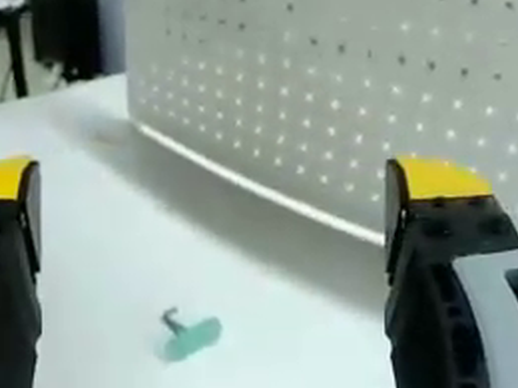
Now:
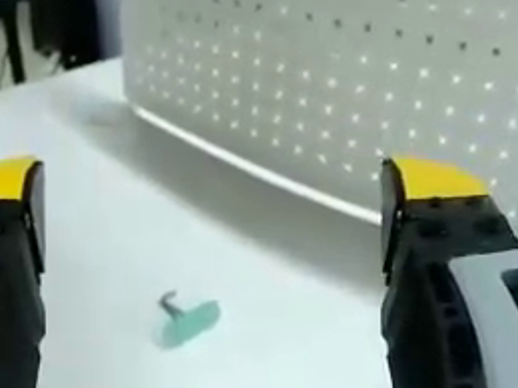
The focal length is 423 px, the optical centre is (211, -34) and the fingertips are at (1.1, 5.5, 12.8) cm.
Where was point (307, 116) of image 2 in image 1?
[311, 137]
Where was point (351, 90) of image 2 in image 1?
[354, 112]
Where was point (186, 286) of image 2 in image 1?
[188, 303]
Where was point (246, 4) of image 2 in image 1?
[250, 28]
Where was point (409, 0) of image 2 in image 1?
[412, 26]
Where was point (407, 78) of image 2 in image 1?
[409, 102]
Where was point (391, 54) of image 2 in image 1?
[394, 78]
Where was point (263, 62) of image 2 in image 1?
[267, 85]
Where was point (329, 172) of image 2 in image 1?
[332, 192]
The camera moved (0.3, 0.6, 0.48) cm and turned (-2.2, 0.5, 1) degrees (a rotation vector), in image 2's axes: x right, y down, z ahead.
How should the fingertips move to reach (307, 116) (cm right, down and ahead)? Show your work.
Match in image 1: (311, 137)
Lens distortion: too large to triangulate
Depth by eye ≈ 34.7 cm
Right of the camera ≈ 8.4 cm
Down from the camera ≈ 13.2 cm
From the fingertips = (right, down, depth) - fingertips = (8.4, 13.2, 34.7) - (1.1, 5.5, 12.8) = (7.3, 7.7, 21.9) cm
Would closing now pinch that exact spot? no
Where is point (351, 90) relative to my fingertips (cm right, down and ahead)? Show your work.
Match in image 1: (354, 112)
Lens distortion: too large to triangulate
Depth by eye ≈ 31.5 cm
Right of the camera ≈ 11.2 cm
Down from the camera ≈ 10.0 cm
From the fingertips = (right, down, depth) - fingertips = (11.2, 10.0, 31.5) - (1.1, 5.5, 12.8) = (10.1, 4.5, 18.7) cm
Would closing now pinch that exact spot? no
